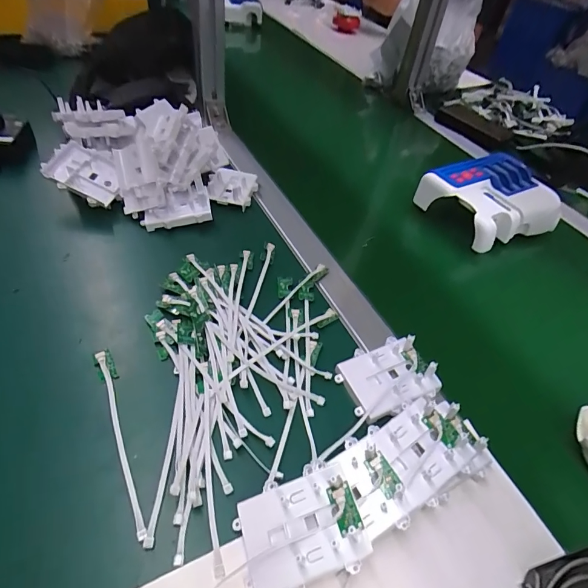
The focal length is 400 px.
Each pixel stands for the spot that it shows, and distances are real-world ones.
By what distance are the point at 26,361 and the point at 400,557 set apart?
0.350 meters

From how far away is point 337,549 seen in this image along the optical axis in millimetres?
264

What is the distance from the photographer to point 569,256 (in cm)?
56.2

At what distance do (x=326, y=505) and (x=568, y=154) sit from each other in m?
0.749

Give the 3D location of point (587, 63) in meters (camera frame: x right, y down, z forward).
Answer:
(1.571, -1.235, 2.125)

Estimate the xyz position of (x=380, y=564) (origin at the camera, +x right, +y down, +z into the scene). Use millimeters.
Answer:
(61, 190, 286)

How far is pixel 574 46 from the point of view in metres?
2.138

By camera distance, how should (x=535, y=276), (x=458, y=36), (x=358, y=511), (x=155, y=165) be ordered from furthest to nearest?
(x=458, y=36), (x=535, y=276), (x=155, y=165), (x=358, y=511)

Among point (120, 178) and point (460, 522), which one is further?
point (120, 178)

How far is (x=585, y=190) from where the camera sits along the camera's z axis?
67.2cm

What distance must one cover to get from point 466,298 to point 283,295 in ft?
0.965

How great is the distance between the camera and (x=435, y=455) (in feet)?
1.034

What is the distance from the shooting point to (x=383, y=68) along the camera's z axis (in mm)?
854

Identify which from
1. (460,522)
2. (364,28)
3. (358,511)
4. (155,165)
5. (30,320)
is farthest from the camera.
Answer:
(364,28)

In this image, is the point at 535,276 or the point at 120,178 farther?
the point at 535,276

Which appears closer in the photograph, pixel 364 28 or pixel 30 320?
pixel 30 320

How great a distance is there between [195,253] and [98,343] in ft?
0.476

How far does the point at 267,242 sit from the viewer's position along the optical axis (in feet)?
1.598

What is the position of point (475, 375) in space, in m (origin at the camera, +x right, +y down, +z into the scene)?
(0.284, 0.127, 0.632)

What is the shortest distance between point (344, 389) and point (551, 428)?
1.400 feet

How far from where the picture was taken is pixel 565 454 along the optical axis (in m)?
0.595

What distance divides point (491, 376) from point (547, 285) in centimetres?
16.1

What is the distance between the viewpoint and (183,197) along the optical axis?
1.672 ft
